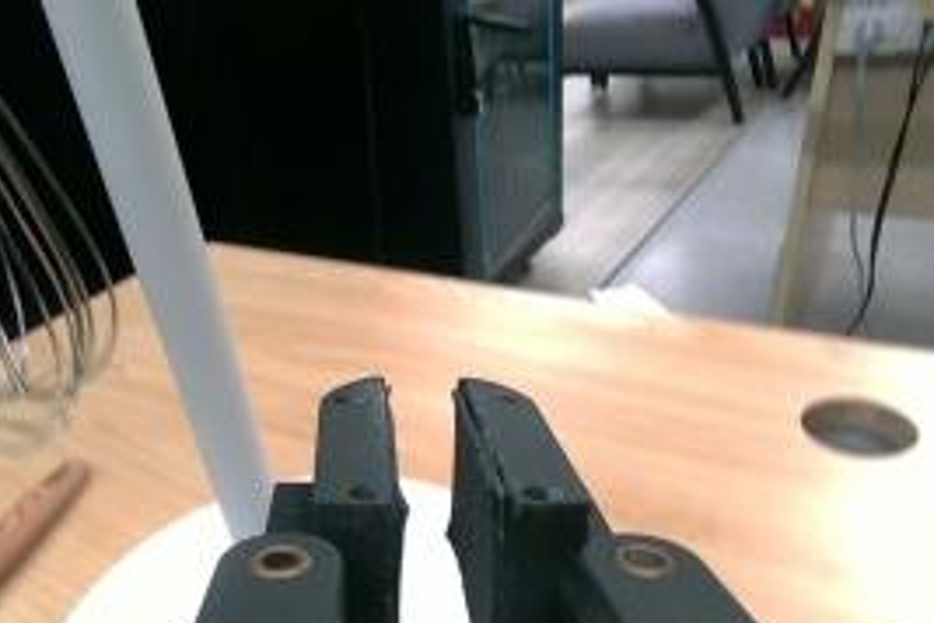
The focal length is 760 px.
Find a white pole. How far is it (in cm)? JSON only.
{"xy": [134, 166], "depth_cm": 17.6}
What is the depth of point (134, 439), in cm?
44.8
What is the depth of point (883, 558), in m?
0.302
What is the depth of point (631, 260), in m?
2.047
